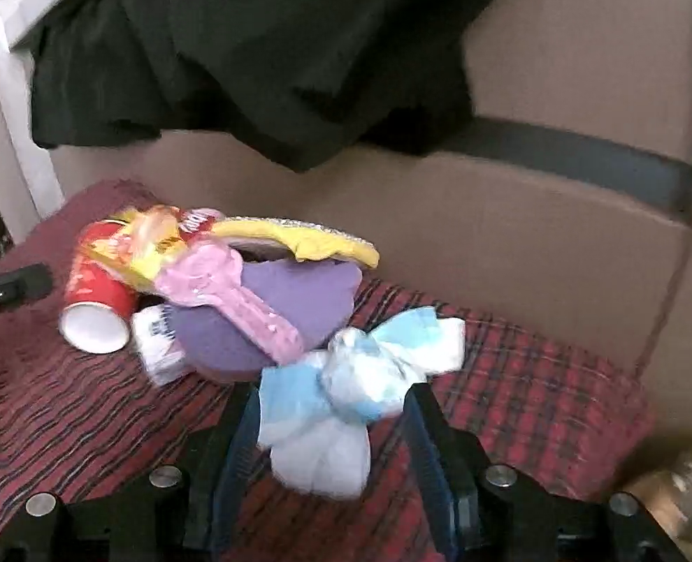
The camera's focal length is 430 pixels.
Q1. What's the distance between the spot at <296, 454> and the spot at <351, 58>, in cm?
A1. The distance is about 17.9 cm.

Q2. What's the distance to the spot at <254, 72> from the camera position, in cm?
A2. It's 20.6 cm away.

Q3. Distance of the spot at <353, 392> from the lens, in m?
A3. That's 0.181 m.

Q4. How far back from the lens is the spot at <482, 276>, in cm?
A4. That's 25.0 cm.

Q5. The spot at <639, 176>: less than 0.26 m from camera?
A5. Yep.

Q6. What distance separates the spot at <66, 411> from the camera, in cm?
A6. The depth is 22.5 cm.

